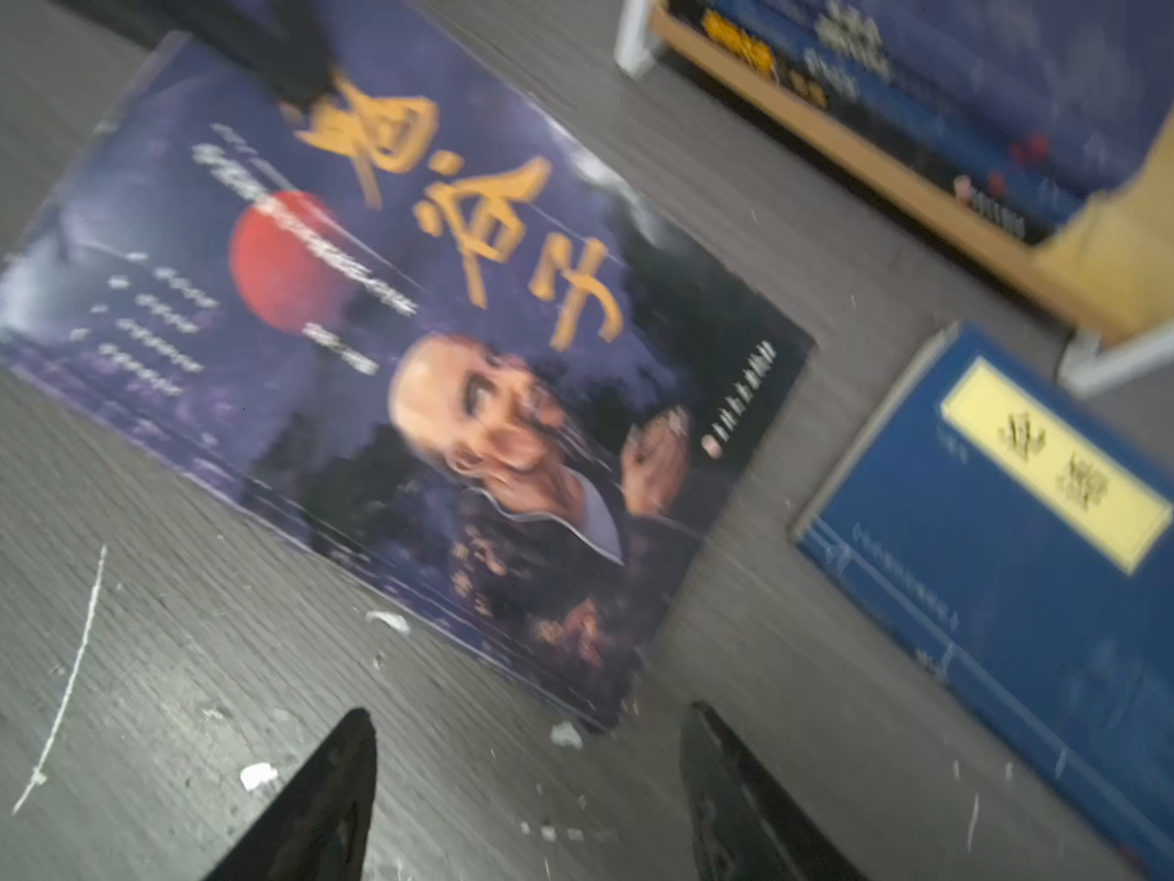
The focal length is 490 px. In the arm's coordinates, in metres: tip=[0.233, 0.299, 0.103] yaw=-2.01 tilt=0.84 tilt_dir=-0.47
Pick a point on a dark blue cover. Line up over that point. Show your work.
Dark blue cover: at (373, 304)
Where the gripper would land: (514, 692)
Error right in the picture: about -0.046 m
Error up in the picture: about 0.104 m
Picture right, in the arm's axes = (cos(yaw), sin(yaw)) = (cos(-2.01), sin(-2.01)) = (-0.425, -0.905)
Picture up, in the arm's axes = (-sin(yaw), cos(yaw)) = (0.905, -0.425)
Move = error right * picture right + error up * picture up = -0.046 * (-0.425, -0.905) + 0.104 * (0.905, -0.425) = (0.114, -0.003) m
Target = tip + move = (0.233, 0.299) + (0.114, -0.003) = (0.347, 0.296) m
Length of the move = sqrt(0.114^2 + (-0.003)^2) = 0.114 m
Lined up to begin with (within 0.02 m)? 0.114 >= 0.02, so no
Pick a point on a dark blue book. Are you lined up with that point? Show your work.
Dark blue book: at (1053, 573)
Where the gripper would land: (514, 692)
Error right in the picture: about 0.219 m
Error up in the picture: about 0.040 m
Picture right, in the arm's axes = (cos(yaw), sin(yaw)) = (cos(-2.01), sin(-2.01)) = (-0.425, -0.905)
Picture up, in the arm's axes = (-sin(yaw), cos(yaw)) = (0.905, -0.425)
Move = error right * picture right + error up * picture up = 0.219 * (-0.425, -0.905) + 0.040 * (0.905, -0.425) = (-0.057, -0.215) m
Target = tip + move = (0.233, 0.299) + (-0.057, -0.215) = (0.176, 0.084) m
Length of the move = sqrt((-0.057)^2 + (-0.215)^2) = 0.222 m
Lined up (within 0.02 m)? 0.222 >= 0.02, so no
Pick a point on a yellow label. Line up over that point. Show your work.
Yellow label: at (1101, 500)
Where the gripper would land: (514, 692)
Error right in the picture: about 0.245 m
Error up in the picture: about 0.068 m
Picture right, in the arm's axes = (cos(yaw), sin(yaw)) = (cos(-2.01), sin(-2.01)) = (-0.425, -0.905)
Picture up, in the arm's axes = (-sin(yaw), cos(yaw)) = (0.905, -0.425)
Move = error right * picture right + error up * picture up = 0.245 * (-0.425, -0.905) + 0.068 * (0.905, -0.425) = (-0.043, -0.251) m
Target = tip + move = (0.233, 0.299) + (-0.043, -0.251) = (0.190, 0.048) m
Length of the move = sqrt((-0.043)^2 + (-0.251)^2) = 0.255 m
Lined up to begin with (within 0.02 m)? 0.255 >= 0.02, so no
